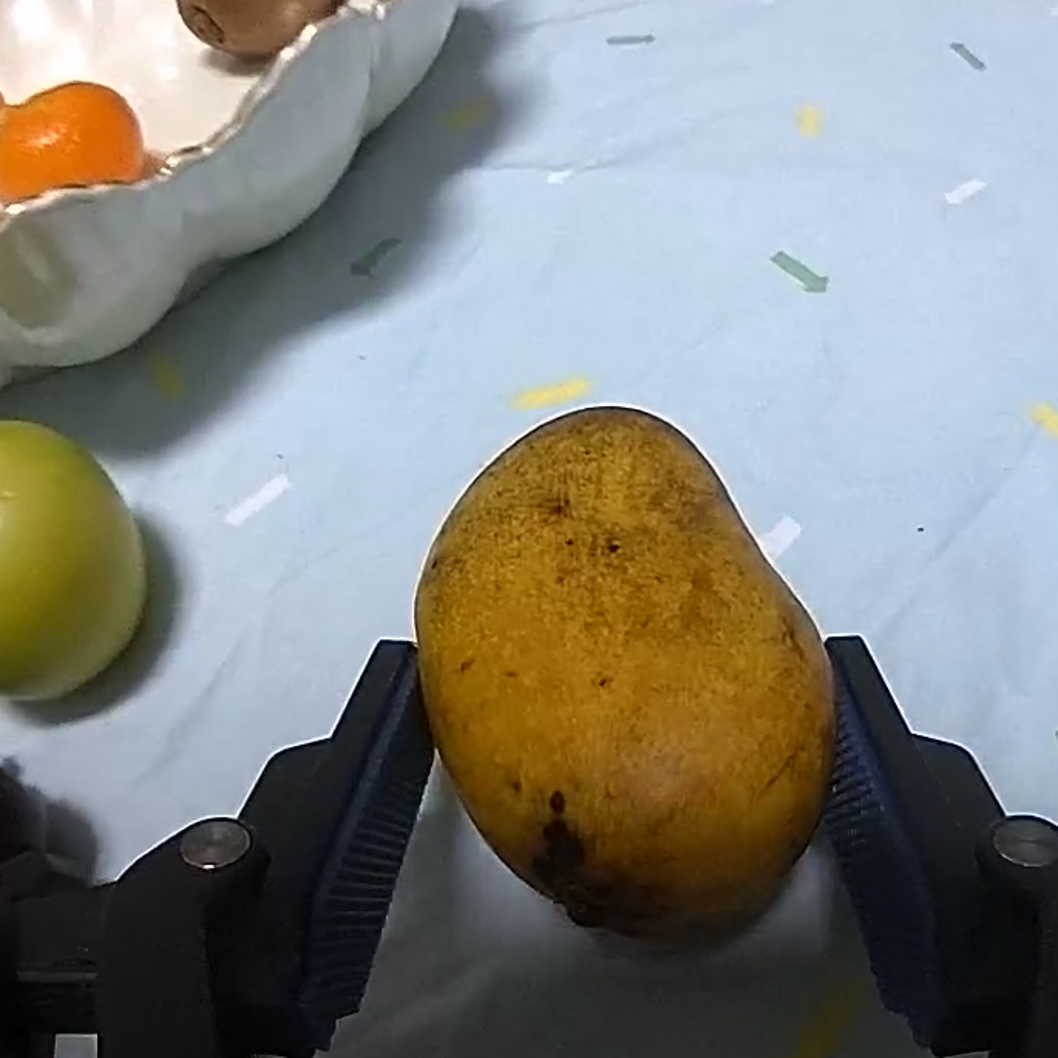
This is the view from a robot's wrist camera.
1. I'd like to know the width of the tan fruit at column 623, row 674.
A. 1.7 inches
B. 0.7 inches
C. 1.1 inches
A. 1.7 inches
